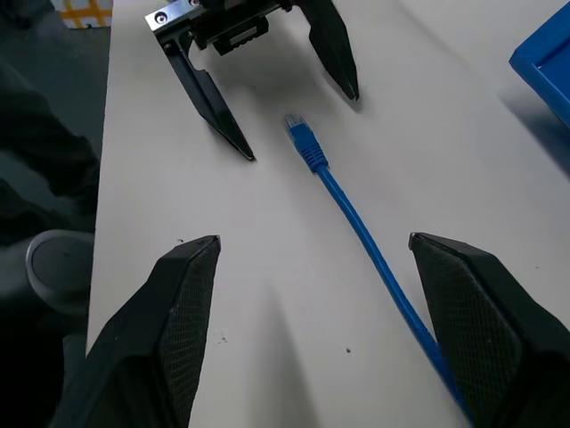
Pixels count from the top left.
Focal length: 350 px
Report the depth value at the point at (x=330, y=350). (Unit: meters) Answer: 0.143 m from the camera.
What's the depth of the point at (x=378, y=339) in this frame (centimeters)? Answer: I'd estimate 14.3 cm.
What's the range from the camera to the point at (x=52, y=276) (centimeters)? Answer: The point at (x=52, y=276) sits about 30.2 cm away.
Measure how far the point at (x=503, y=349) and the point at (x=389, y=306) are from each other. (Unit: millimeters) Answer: approx 89 mm
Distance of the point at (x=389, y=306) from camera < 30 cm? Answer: Yes.
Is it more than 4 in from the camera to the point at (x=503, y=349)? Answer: No.
